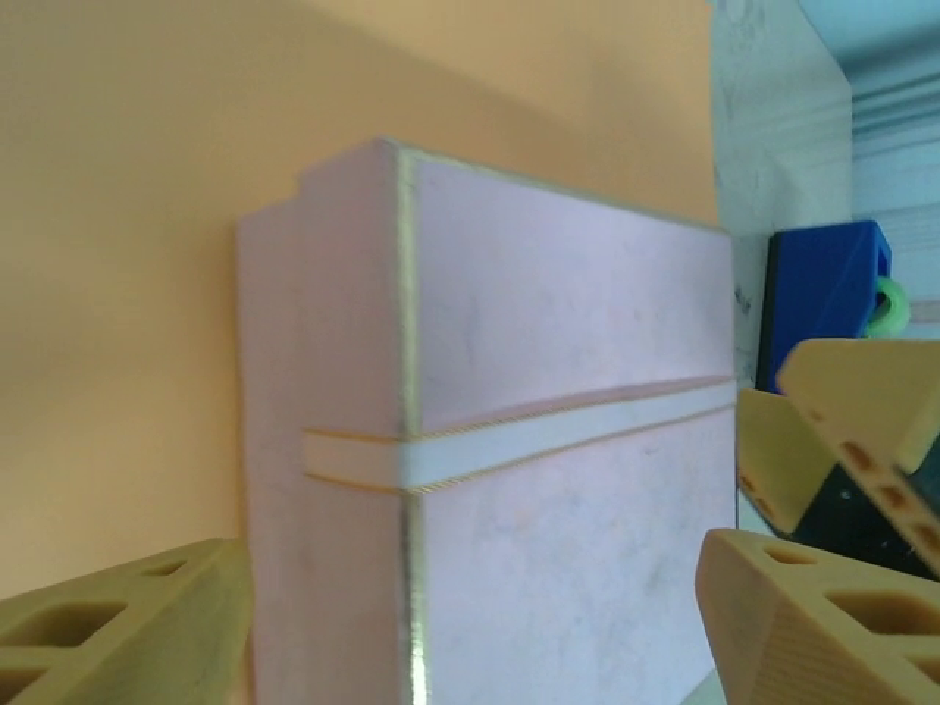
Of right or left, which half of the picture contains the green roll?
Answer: Right.
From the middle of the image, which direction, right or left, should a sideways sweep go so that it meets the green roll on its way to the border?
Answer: Right.
